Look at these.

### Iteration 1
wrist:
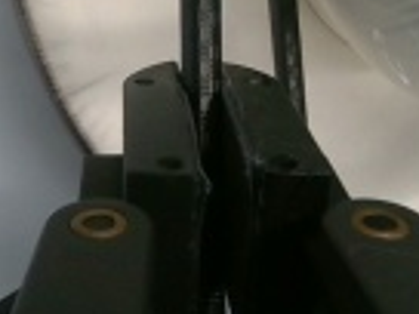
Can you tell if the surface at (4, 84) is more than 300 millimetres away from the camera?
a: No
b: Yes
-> a: No
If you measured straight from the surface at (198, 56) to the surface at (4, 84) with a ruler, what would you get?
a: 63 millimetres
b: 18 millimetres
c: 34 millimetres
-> a: 63 millimetres
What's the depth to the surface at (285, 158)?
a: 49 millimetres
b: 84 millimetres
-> b: 84 millimetres

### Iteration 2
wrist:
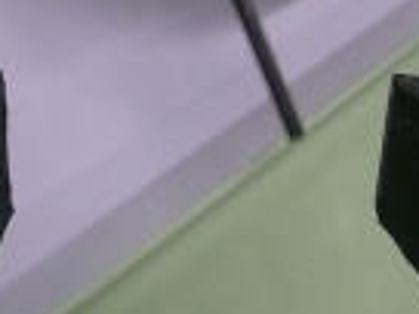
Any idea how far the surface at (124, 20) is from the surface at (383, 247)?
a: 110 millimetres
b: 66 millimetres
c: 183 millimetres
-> a: 110 millimetres
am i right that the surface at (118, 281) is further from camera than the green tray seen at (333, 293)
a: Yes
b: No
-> b: No
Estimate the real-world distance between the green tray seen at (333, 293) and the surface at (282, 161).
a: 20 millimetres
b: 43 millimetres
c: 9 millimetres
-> b: 43 millimetres
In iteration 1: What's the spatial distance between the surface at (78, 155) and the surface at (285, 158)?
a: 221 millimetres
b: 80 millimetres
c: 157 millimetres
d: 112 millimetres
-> b: 80 millimetres
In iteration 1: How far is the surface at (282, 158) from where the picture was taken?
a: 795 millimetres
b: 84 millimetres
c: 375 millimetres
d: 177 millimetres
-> b: 84 millimetres

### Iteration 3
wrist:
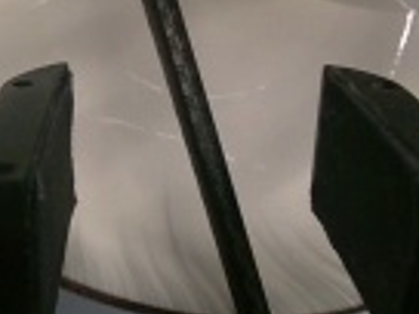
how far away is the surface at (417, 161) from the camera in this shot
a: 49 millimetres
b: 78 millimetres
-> b: 78 millimetres

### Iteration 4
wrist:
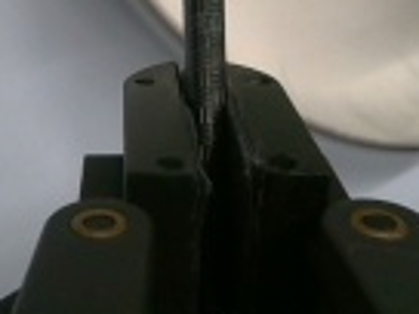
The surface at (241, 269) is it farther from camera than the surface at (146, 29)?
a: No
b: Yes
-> a: No

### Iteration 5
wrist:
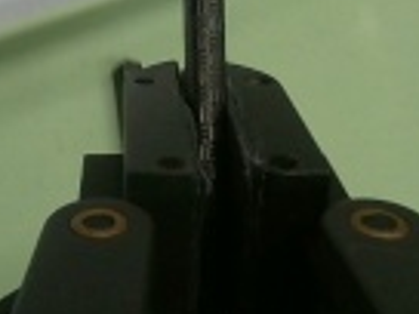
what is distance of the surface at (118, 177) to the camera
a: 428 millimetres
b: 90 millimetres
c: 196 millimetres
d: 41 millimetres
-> b: 90 millimetres
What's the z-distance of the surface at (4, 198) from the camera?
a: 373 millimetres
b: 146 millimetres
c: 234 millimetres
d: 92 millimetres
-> b: 146 millimetres
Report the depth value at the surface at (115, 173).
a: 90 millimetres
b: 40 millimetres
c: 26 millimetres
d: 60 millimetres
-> a: 90 millimetres

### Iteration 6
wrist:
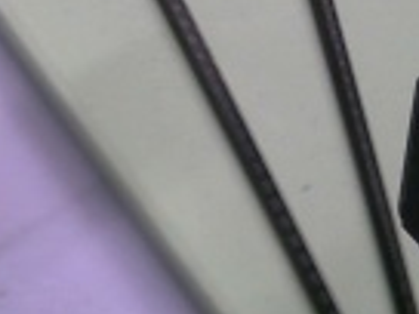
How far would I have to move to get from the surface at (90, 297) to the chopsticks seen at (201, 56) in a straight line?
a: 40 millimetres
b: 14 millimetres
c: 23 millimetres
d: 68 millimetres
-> d: 68 millimetres
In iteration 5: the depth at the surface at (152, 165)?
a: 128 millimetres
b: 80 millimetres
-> b: 80 millimetres
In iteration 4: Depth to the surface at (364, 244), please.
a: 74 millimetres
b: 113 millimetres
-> a: 74 millimetres
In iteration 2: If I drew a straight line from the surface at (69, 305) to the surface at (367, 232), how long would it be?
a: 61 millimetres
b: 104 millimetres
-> b: 104 millimetres
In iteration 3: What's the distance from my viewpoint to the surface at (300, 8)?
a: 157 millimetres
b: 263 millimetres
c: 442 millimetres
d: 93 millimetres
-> a: 157 millimetres
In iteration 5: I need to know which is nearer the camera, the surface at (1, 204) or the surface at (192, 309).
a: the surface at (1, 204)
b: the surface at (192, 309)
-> b: the surface at (192, 309)
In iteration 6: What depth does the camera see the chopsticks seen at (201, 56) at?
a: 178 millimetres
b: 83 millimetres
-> a: 178 millimetres
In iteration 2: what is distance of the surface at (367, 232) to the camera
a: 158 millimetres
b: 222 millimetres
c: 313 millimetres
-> b: 222 millimetres
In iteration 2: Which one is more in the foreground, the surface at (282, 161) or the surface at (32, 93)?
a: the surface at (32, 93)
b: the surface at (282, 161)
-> a: the surface at (32, 93)
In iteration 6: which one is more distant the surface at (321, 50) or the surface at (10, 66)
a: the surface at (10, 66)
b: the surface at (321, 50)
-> b: the surface at (321, 50)
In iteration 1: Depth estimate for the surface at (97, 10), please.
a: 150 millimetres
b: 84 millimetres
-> a: 150 millimetres
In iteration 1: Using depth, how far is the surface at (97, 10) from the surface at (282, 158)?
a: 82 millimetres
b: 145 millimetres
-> a: 82 millimetres
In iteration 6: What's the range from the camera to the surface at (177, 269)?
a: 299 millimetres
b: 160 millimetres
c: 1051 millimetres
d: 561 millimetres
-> b: 160 millimetres
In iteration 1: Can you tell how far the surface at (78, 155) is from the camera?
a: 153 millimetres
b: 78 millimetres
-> a: 153 millimetres
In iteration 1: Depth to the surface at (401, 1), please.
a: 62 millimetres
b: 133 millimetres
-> b: 133 millimetres
